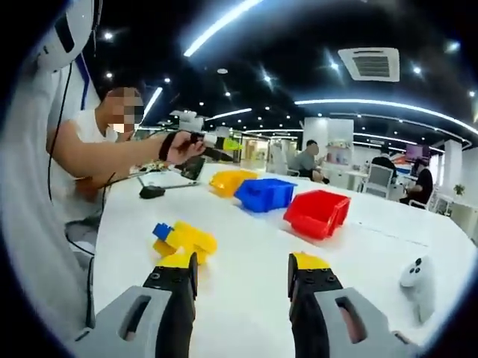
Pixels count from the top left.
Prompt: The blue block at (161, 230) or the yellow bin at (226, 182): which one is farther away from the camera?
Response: yellow bin

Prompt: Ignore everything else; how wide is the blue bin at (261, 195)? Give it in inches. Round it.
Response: 7

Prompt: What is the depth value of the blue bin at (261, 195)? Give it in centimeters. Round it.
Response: 43

